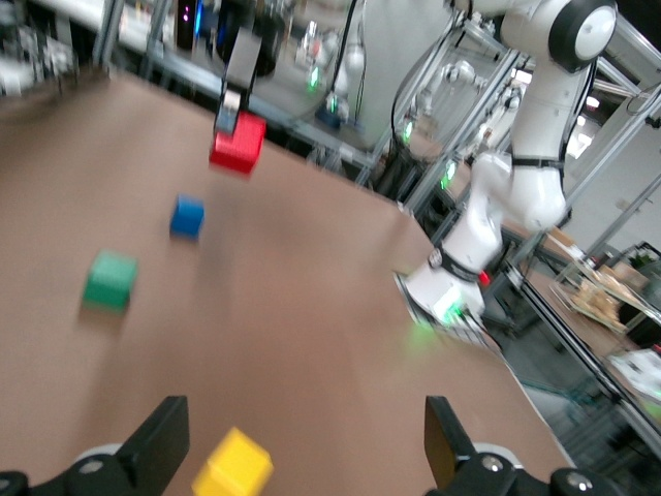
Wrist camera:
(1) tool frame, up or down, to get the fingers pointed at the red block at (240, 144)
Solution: up
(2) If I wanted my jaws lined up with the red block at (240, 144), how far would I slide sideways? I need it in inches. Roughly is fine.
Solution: 4 left
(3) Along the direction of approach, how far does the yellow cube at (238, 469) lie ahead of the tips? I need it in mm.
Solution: 210
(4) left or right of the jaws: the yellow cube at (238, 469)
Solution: left
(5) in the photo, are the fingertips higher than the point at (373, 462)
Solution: yes
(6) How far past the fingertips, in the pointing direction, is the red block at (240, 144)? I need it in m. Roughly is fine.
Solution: 0.38
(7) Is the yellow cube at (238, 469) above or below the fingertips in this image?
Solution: below
